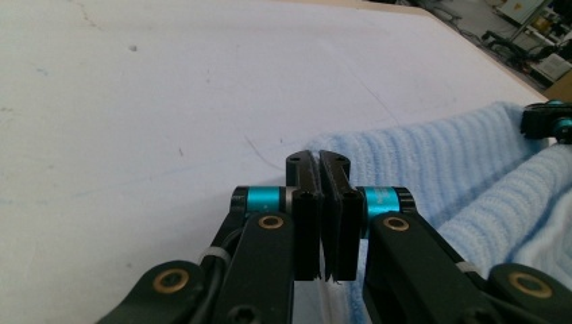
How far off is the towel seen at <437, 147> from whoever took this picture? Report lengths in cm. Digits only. 20.5
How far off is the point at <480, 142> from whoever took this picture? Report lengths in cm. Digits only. 21.4
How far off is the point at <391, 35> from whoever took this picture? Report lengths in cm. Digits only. 41.0
